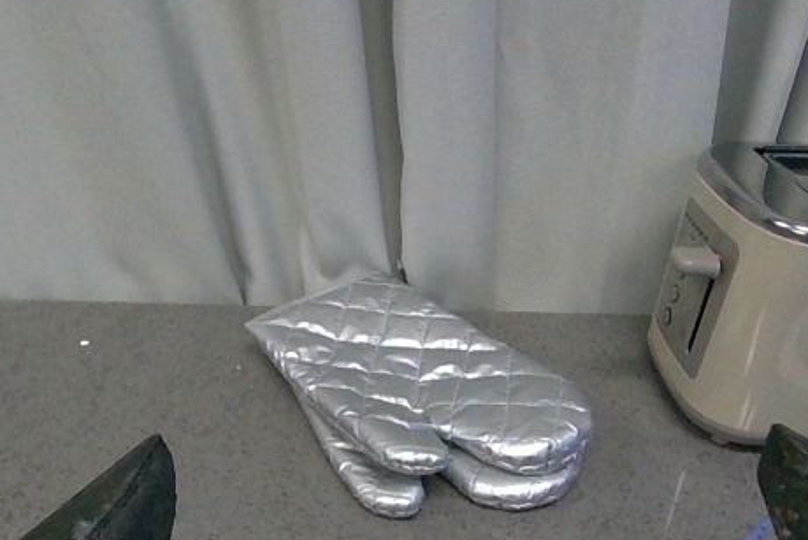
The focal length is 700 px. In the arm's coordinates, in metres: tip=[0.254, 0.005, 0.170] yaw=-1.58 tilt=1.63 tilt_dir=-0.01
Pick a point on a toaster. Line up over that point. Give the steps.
Toaster: pixel (805, 313)
Going straight down, the gripper lands: below the picture
Gap right in the picture ~ 0.256 m
Gap up in the picture ~ 0.316 m
Picture right, in the arm's axes = (cos(yaw), sin(yaw)) = (cos(-1.58), sin(-1.58)) = (-0.009, -1.000)
Picture up, in the arm's axes = (-sin(yaw), cos(yaw)) = (1.000, -0.009)
Move = gap right * picture right + gap up * picture up = 0.256 * (-0.009, -1.000) + 0.316 * (1.000, -0.009) = (0.314, -0.259) m
New position = tip + move = (0.254, 0.005) + (0.314, -0.259) = (0.568, -0.254) m
Distance to move = sqrt(0.314**2 + (-0.259)**2) = 0.407 m
Lined up before the move (within 0.02 m)? 0.407 >= 0.02, so no
